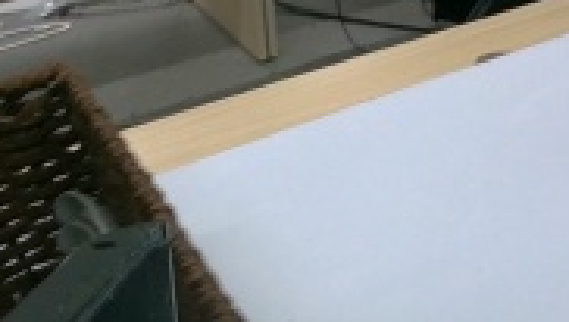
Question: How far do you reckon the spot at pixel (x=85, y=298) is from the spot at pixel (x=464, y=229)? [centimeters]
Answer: about 34.8 cm

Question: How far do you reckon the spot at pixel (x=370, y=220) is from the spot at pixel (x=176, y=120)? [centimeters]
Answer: about 21.4 cm

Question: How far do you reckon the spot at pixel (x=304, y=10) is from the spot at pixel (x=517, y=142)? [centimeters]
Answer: about 170.3 cm

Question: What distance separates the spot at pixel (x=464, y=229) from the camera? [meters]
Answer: about 0.401 m

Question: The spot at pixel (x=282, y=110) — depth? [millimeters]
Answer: about 551 mm

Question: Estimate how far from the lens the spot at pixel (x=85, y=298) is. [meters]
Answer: about 0.079 m

